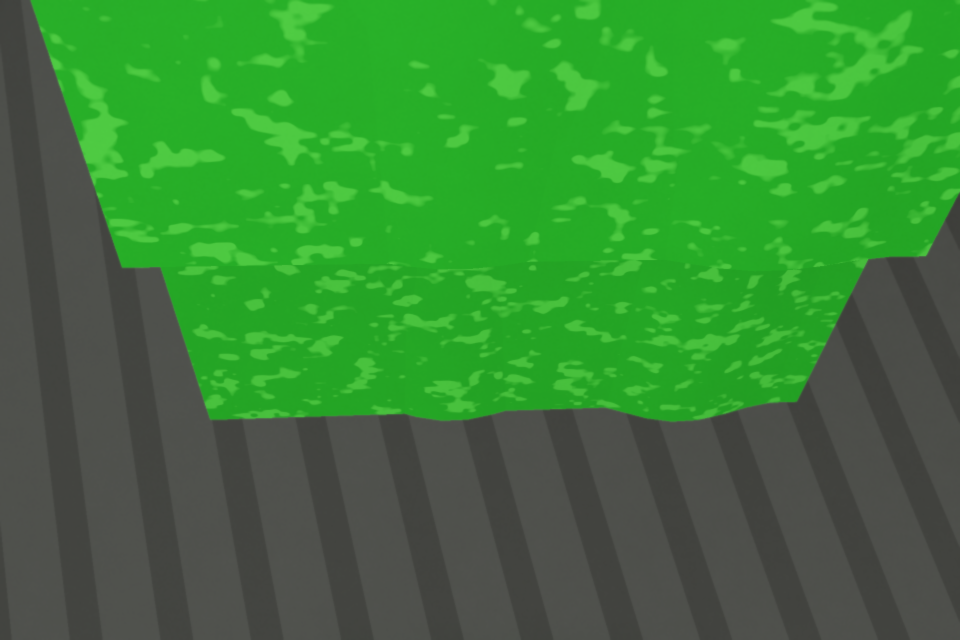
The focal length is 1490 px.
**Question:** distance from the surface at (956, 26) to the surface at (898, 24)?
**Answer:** 1.0 centimeters

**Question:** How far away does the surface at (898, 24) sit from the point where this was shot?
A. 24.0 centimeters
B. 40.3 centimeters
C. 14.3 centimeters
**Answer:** A

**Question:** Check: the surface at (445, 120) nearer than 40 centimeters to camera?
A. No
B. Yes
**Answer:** B

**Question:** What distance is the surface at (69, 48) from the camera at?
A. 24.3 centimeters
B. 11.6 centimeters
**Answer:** A

